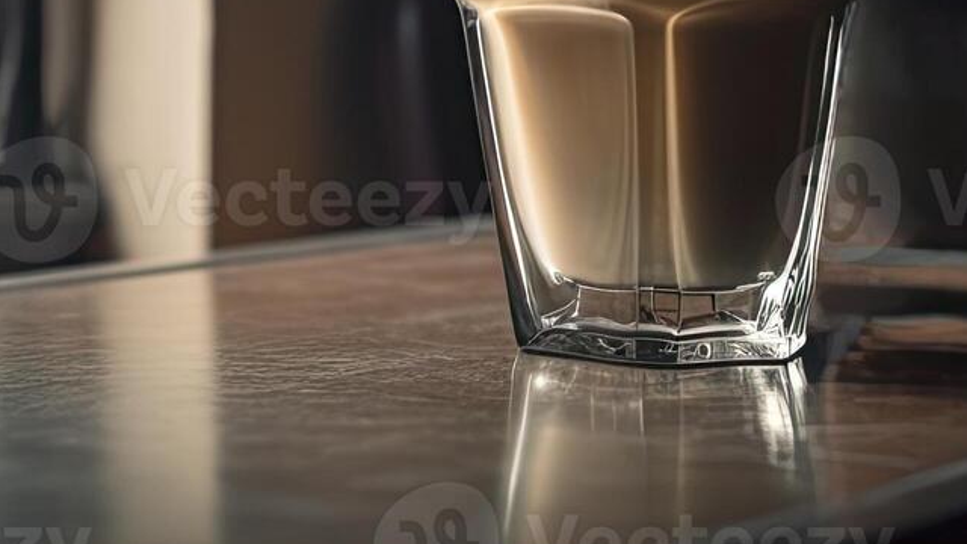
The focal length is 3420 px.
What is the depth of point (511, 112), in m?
0.679
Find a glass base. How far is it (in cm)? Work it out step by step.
Position in the image: (665, 346)
Opposite edges: (525, 345), (797, 349)
Span in the image = √((797 − 525)² + (349 − 345)²) = 272 px
Real span ≈ 5.2 cm
Depth = focal length × real span / span in the image = 3420 × 5.2 / 272 = 65.4 cm
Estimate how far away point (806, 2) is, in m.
0.670
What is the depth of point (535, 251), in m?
0.674
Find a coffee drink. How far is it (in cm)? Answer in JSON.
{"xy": [654, 3], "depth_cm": 66.0}
